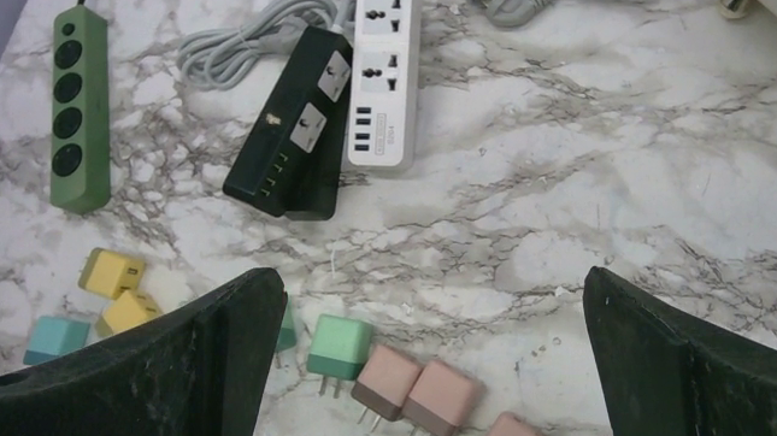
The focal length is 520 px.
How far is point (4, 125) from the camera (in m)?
0.618
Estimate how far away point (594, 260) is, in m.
0.397
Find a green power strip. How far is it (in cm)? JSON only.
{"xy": [82, 186], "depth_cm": 51.8}
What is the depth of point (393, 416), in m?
0.379
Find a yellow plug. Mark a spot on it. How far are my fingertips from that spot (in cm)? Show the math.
Where the fingertips would meet: at (429, 280), depth ~ 14.9 cm
Yellow plug: at (113, 271), depth ~ 48.1 cm
Forward = object depth - fingertip depth = 48.1 - 14.9 = 33.2 cm
Right of the fingertips ~ -30.6 cm
Down from the fingertips ~ 3.5 cm
Straight-line distance = sqrt(forward**2 + right**2 + down**2) = sqrt(33.2**2 + (-30.6)**2 + 3.5**2) = 45.3 cm
